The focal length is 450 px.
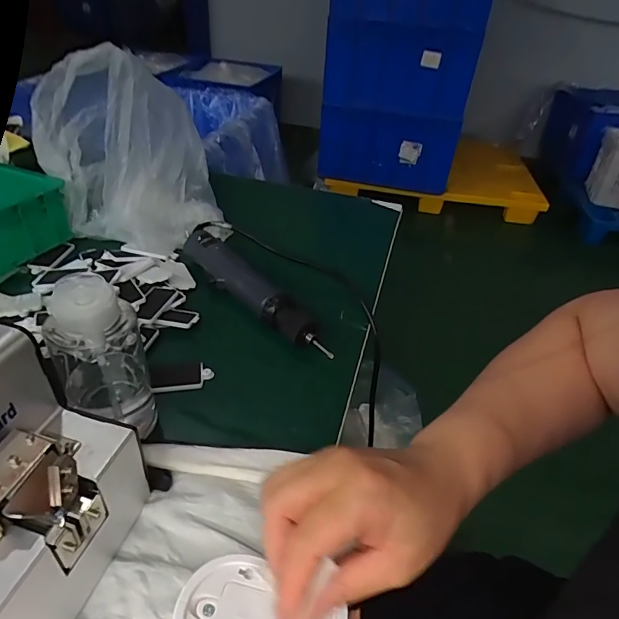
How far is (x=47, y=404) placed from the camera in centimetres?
29.3

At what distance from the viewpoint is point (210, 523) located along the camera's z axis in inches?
12.71

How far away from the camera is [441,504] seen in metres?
0.25

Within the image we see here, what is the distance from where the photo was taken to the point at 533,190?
2270mm

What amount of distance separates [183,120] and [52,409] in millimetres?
445

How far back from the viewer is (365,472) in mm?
234

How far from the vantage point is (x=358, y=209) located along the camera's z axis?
804 mm

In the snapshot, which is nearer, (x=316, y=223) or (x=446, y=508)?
(x=446, y=508)

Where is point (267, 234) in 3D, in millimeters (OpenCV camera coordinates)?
(-89, -158, 947)

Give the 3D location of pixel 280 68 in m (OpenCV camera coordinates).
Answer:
(-0.167, -1.385, 2.590)

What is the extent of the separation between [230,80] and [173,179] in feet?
6.38

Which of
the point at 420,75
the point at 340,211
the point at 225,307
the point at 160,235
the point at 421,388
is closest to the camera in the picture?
the point at 225,307

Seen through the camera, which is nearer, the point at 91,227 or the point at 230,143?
the point at 91,227

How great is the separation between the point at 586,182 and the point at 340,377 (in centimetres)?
252.1

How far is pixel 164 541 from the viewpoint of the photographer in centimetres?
31.3

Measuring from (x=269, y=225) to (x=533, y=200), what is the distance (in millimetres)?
1863

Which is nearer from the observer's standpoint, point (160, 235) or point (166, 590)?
point (166, 590)

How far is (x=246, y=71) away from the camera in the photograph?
2550 mm

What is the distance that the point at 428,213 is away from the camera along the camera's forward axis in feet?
7.46

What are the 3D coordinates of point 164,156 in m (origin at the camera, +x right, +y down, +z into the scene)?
(-0.183, -0.193, 0.570)

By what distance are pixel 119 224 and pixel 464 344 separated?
128.9 centimetres

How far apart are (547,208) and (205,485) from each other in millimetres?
2411

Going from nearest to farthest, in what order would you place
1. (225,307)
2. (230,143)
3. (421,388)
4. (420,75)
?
(225,307)
(230,143)
(421,388)
(420,75)
